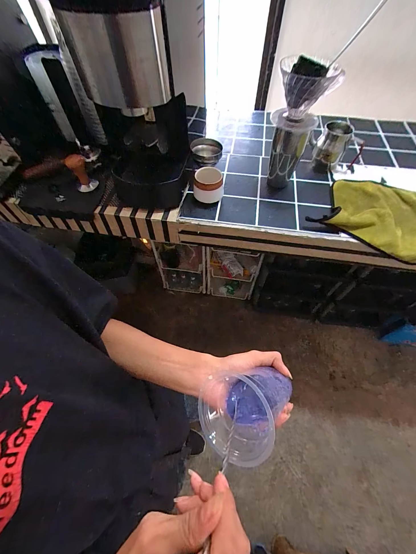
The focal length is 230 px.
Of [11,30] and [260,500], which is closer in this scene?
[11,30]

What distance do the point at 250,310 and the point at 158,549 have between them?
134.1cm

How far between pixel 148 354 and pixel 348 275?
1.05 meters

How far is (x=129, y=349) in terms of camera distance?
353mm

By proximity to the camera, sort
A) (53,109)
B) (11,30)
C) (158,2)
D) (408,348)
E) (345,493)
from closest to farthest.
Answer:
(158,2)
(11,30)
(53,109)
(345,493)
(408,348)

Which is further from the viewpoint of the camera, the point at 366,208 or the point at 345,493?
the point at 345,493

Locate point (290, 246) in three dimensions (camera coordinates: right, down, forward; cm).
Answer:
(20.8, -7.7, 57.1)

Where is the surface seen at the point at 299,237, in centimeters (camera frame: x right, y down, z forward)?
(21.9, -9.4, 54.4)

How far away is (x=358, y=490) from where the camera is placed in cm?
100.3

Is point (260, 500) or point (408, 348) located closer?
point (260, 500)

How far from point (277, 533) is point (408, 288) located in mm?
1209

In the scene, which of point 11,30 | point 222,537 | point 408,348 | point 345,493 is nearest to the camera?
point 222,537

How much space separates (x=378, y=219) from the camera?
0.53 m

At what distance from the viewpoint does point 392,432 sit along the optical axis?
3.627 ft

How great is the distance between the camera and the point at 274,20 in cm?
131.6

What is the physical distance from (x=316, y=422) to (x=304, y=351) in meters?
0.35

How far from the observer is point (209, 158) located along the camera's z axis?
0.58 metres

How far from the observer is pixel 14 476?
6.79 inches

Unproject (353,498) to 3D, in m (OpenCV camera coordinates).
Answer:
(0.637, 0.967, 0.989)

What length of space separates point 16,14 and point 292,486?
5.919 feet

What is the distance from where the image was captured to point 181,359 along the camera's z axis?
323mm

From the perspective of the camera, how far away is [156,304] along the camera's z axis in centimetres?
152.7

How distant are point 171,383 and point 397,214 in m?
0.64
